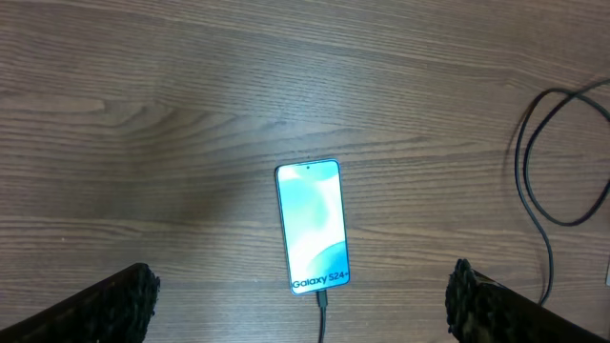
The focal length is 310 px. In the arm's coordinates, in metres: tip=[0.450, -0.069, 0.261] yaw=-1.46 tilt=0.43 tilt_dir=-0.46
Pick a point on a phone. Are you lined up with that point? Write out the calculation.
Phone: pixel (308, 180)
Going straight down, the gripper lands at: (247, 179)
Gap right in the picture ≈ 0.068 m
Gap up in the picture ≈ -0.001 m
Picture right, in the arm's axes = (cos(yaw), sin(yaw)) = (cos(-1.46), sin(-1.46)) = (0.111, -0.994)
Picture up, in the arm's axes = (-sin(yaw), cos(yaw)) = (0.994, 0.111)
Move = gap right × picture right + gap up × picture up = 0.068 × (0.111, -0.994) + (-0.001) × (0.994, 0.111) = (0.007, -0.068) m
New position = tip + move = (0.450, -0.069) + (0.007, -0.068) = (0.457, -0.137) m
Distance to move = √(0.007² + (-0.068)²) = 0.068 m
Lined up (within 0.02 m)? 0.068 ≥ 0.02, so no
